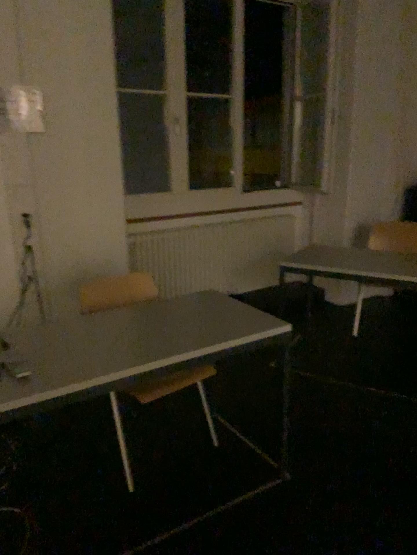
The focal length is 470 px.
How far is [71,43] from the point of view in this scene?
2541mm

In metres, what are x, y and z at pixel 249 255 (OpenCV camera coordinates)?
(0.37, -0.14, 4.04)

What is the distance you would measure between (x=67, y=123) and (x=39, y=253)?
749 mm

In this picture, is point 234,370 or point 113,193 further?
point 234,370

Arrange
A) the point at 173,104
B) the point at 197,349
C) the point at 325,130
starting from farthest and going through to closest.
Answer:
1. the point at 325,130
2. the point at 173,104
3. the point at 197,349

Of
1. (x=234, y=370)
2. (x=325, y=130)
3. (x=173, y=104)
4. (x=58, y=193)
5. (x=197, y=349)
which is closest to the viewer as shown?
(x=197, y=349)

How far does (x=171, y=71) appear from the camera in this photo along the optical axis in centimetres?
347

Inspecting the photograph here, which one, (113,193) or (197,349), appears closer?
(197,349)

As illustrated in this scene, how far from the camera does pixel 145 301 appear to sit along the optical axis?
2.30 meters

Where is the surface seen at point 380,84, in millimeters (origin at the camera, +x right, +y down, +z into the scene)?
(1474, -1599, 3980)

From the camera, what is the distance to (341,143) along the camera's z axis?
13.0ft

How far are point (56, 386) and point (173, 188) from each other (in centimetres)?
247

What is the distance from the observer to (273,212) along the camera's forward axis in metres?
4.22

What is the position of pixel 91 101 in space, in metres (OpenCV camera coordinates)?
(-0.66, -0.97, 2.66)

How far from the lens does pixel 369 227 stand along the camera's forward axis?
422 cm

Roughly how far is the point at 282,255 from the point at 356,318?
2.75 ft

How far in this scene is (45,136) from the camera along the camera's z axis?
2.56 metres

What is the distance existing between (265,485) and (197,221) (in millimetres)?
2189

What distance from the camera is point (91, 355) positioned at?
163 cm

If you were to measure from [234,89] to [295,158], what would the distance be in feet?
2.99

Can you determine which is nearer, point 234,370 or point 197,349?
point 197,349

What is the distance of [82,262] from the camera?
2.82 m

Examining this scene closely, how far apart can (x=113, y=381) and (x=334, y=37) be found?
138 inches
